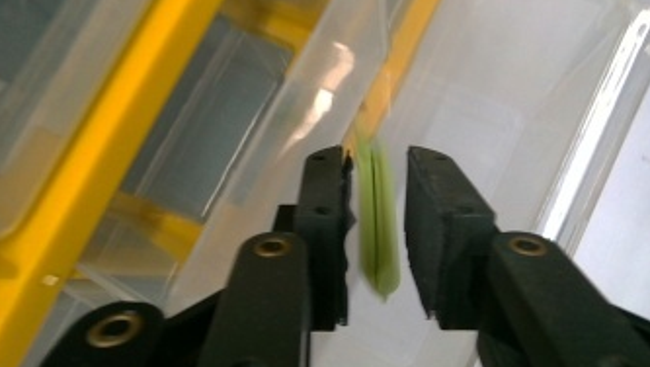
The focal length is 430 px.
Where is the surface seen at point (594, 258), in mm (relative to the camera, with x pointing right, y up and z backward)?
(173, -48, -262)

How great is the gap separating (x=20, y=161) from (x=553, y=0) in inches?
13.26

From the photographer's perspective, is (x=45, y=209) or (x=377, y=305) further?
(x=377, y=305)

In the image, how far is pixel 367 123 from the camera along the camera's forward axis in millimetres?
290

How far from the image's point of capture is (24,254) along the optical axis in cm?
9.5

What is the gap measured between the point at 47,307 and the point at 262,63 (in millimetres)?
238

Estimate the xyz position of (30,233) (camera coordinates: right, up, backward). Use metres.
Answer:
(-0.065, -0.011, -0.097)

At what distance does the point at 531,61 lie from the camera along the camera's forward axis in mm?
295

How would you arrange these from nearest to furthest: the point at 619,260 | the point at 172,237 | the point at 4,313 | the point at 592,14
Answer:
the point at 4,313, the point at 172,237, the point at 619,260, the point at 592,14

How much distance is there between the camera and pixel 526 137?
28.5 cm

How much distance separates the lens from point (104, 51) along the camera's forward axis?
10.2 centimetres

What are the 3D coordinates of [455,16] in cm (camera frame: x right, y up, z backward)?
(9.9, 12.6, -31.3)

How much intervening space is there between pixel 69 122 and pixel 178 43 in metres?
0.031

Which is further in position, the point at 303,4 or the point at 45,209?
the point at 303,4

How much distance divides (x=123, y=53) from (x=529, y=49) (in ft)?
0.928

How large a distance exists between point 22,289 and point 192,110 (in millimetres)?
231

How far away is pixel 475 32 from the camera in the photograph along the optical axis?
30.8 cm

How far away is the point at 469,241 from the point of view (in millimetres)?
77

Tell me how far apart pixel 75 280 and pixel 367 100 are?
0.215m

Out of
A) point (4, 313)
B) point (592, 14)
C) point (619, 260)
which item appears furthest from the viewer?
point (592, 14)

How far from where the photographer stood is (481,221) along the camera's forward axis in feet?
0.254

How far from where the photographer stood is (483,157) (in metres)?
0.289

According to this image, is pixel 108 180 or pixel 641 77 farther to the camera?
pixel 641 77
